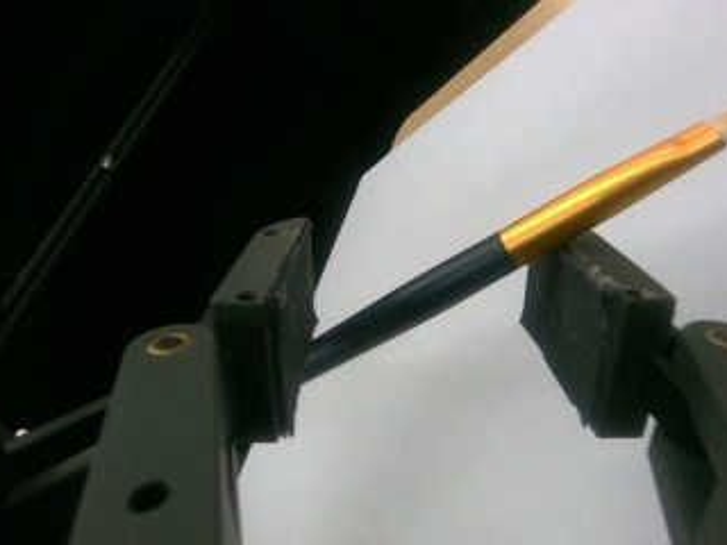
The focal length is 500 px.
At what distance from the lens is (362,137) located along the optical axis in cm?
146.9

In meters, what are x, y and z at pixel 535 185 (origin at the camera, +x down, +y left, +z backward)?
(-0.051, -0.101, -0.285)

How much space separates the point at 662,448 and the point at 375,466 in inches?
9.55

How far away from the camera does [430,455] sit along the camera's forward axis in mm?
253

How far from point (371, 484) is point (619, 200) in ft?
0.829

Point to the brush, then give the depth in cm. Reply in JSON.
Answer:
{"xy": [541, 221], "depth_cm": 8.4}

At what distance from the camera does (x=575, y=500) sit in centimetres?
17.1

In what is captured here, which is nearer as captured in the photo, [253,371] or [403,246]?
[253,371]

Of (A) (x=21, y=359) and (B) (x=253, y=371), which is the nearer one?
(B) (x=253, y=371)

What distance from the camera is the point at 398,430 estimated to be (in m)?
0.291

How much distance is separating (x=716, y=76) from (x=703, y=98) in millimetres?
11

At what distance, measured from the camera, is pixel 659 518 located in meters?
0.141

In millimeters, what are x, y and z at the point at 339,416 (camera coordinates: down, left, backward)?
(107, 17, -369)

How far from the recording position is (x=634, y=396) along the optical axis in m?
0.076

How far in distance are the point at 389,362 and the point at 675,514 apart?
276mm

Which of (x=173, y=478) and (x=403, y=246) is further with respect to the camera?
(x=403, y=246)

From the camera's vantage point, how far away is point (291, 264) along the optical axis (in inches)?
3.63

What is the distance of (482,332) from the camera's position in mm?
263
